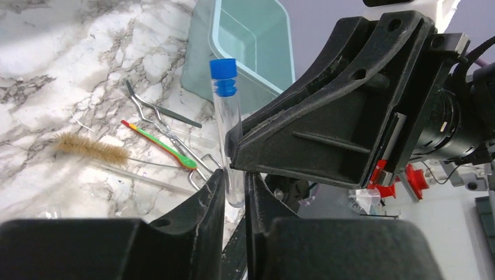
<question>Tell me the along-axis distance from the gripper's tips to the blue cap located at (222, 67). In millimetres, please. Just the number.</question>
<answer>22</answer>
